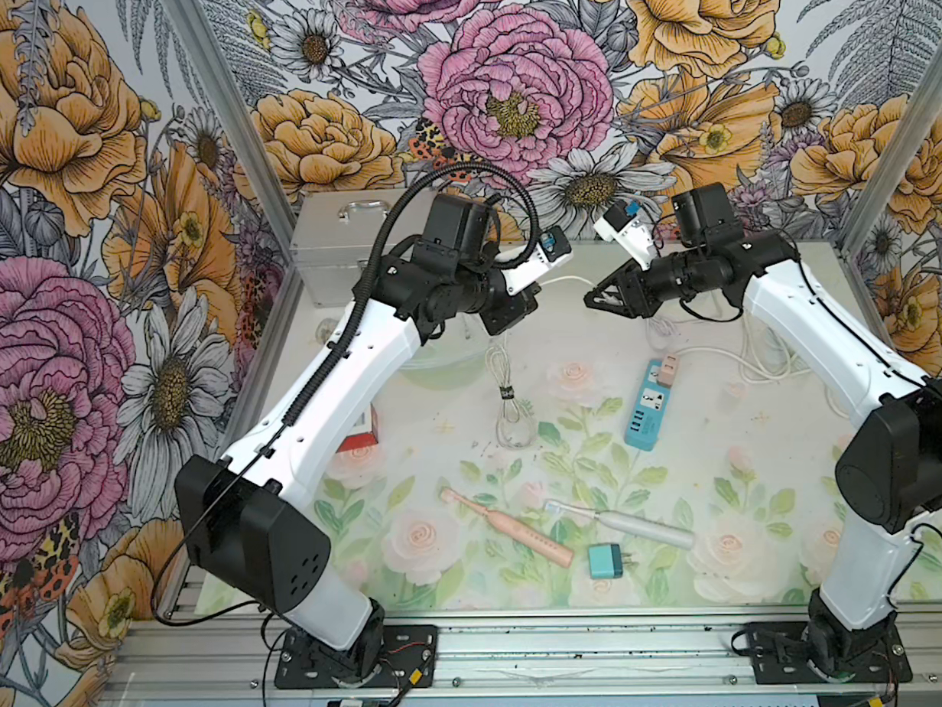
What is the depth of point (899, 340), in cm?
112.1
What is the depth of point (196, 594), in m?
0.814
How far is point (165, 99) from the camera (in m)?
0.860
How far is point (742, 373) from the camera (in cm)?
103.5
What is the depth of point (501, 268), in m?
0.681
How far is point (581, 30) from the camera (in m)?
0.930
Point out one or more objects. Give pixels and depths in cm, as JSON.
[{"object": "teal plug adapter", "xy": [605, 560], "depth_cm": 81.3}, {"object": "pink electric toothbrush", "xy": [548, 546], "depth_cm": 82.6}, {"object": "aluminium front rail", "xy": [524, 659], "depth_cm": 77.0}]
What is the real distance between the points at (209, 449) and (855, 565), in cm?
95.7
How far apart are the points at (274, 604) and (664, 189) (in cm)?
96.4
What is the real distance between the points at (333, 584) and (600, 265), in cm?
47.9
